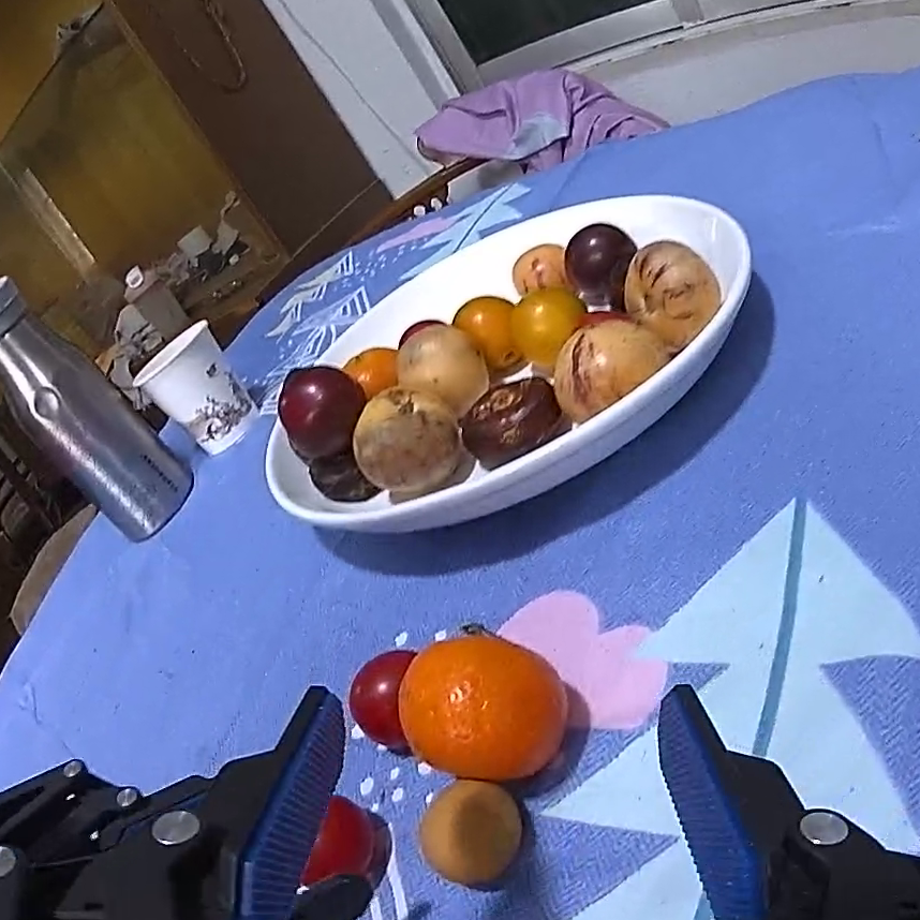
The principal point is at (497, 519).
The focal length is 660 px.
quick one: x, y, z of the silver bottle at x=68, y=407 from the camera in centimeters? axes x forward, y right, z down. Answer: (36.5, -29.1, -8.3)
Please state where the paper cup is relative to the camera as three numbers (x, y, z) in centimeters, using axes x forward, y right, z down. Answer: (42.1, -22.5, -10.8)
